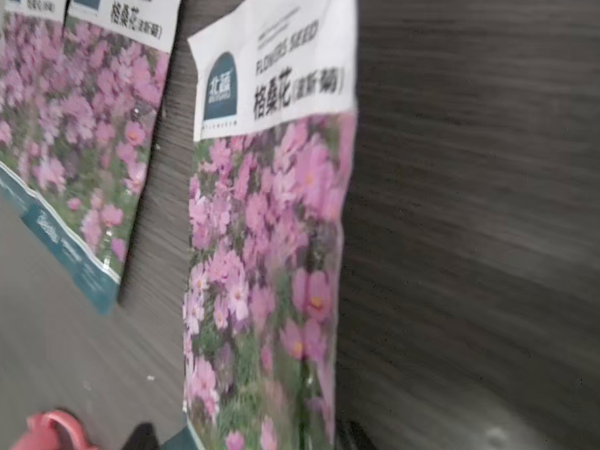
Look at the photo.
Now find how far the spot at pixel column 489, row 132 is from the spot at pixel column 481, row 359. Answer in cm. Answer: roughly 4.9 cm
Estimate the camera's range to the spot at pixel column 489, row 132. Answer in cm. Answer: Roughly 10.5 cm from the viewpoint.
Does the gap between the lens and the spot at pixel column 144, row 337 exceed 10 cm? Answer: yep
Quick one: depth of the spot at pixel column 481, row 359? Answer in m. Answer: Looks like 0.110 m.
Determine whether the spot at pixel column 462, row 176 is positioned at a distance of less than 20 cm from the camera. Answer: yep
